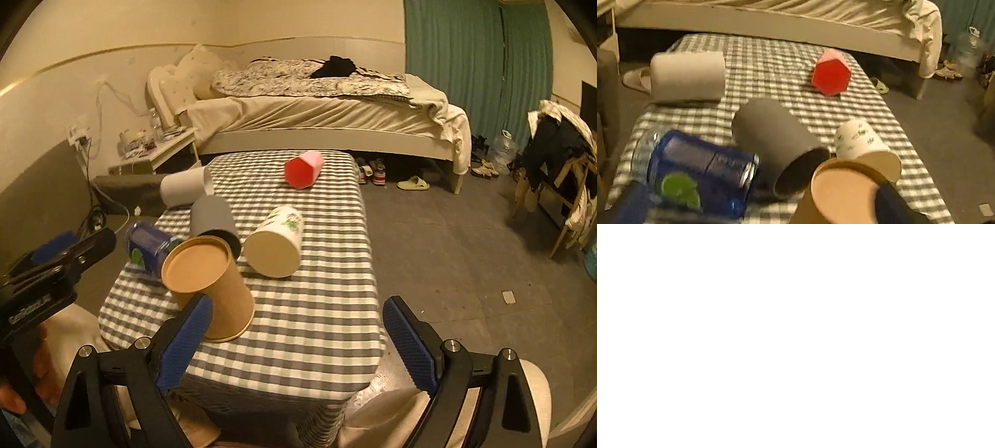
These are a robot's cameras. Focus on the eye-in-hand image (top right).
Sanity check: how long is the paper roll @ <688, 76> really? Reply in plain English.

Best guess, 10.2 cm.

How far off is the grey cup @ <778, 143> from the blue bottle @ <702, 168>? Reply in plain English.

Roughly 7.8 cm in a straight line.

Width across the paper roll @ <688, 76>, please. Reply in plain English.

Something like 7.0 cm.

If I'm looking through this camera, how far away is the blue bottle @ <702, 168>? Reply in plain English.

I'd estimate 22.4 cm.

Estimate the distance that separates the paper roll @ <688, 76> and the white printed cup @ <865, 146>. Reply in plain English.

Just about 23.7 cm.

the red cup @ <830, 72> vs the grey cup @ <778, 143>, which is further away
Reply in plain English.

The more distant is the red cup.

